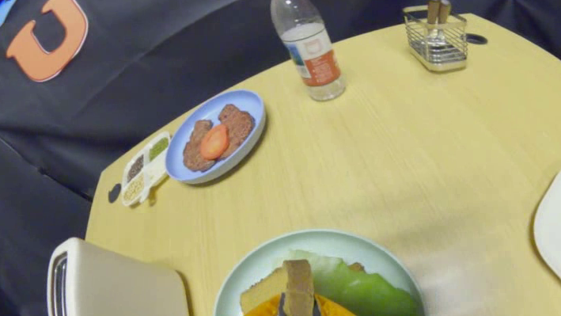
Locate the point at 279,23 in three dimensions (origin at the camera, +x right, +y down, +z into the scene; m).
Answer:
(-0.006, -0.203, 0.289)

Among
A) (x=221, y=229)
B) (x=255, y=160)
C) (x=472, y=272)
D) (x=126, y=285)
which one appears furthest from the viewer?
(x=255, y=160)

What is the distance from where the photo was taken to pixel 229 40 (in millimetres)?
583

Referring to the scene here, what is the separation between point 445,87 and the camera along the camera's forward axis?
31.1 centimetres

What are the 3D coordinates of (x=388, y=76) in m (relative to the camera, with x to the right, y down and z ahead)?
(0.175, -0.162, 0.378)

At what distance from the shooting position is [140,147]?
0.598 m

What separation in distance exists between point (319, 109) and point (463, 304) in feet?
1.146

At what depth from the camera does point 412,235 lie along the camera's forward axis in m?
0.203

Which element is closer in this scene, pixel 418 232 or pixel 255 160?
pixel 418 232

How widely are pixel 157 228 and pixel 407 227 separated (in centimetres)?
36.2

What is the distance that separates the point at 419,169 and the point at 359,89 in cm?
19.9

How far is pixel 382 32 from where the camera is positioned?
1.568ft

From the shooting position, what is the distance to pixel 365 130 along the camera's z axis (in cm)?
31.9

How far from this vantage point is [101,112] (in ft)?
1.999

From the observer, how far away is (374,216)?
0.234 metres

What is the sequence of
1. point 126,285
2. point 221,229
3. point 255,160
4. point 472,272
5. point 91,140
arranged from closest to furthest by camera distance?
point 472,272 < point 126,285 < point 221,229 < point 255,160 < point 91,140

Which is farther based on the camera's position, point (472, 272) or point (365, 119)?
point (365, 119)

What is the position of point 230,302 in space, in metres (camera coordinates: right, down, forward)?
(-0.055, 0.165, 0.216)

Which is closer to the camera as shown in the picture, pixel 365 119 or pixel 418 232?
pixel 418 232

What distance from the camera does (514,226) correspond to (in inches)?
6.07

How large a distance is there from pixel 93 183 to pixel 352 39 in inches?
37.68

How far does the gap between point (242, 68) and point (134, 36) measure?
329 millimetres

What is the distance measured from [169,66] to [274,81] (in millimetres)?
316
